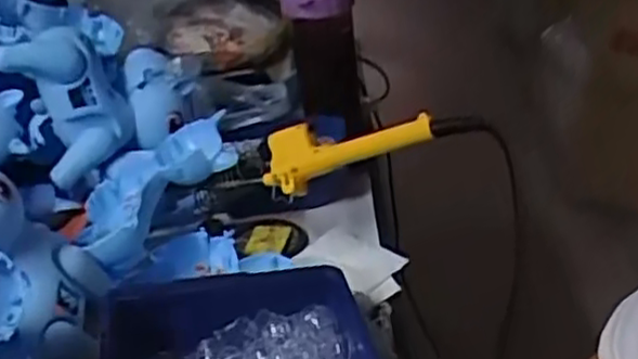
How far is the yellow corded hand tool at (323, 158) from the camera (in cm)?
55.6
